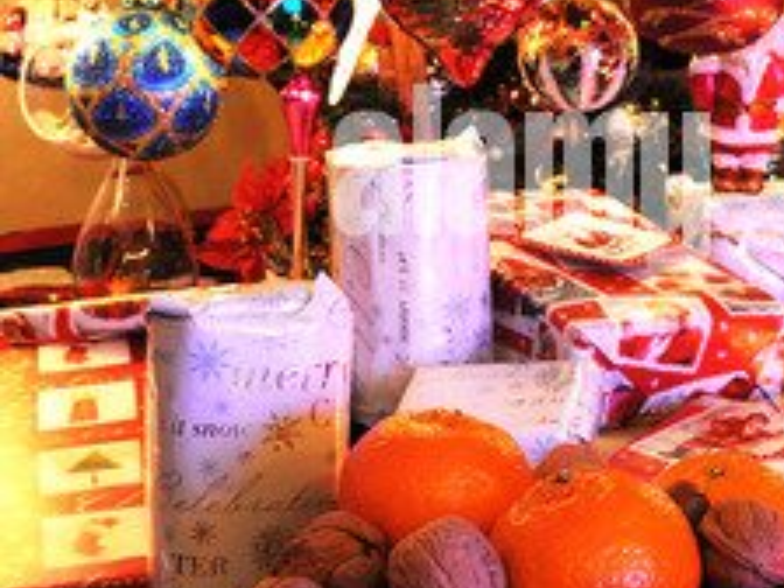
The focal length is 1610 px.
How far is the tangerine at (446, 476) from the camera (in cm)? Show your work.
Opposite edges: (339, 490), (531, 468)
Physical size ≈ 8.0 cm
Size in pixels = √((531 − 339)² + (490 − 468)²) = 193 px
Distance from the camera = focal length × physical size / size in pixels = 1610 × 8.0 / 193 = 66.7 cm
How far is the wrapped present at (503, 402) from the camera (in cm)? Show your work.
Opposite edges: (397, 410), (601, 402)
Physical size ≈ 10.5 cm
Size in pixels = √((601 − 397)² + (410 − 402)²) = 204 px
Distance from the camera = focal length × physical size / size in pixels = 1610 × 10.5 / 204 = 82.9 cm
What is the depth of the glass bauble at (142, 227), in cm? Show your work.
Opposite edges: (124, 159), (124, 293)
Physical size ≈ 10.7 cm
Size in pixels = 293 − 159 = 134 px
Distance from the camera = focal length × physical size / size in pixels = 1610 × 10.7 / 134 = 128.6 cm
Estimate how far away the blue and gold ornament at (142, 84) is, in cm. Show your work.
Opposite edges: (144, 6), (144, 162)
Physical size ≈ 10.4 cm
Size in pixels = 162 − 6 = 156 px
Distance from the camera = focal length × physical size / size in pixels = 1610 × 10.4 / 156 = 107.3 cm
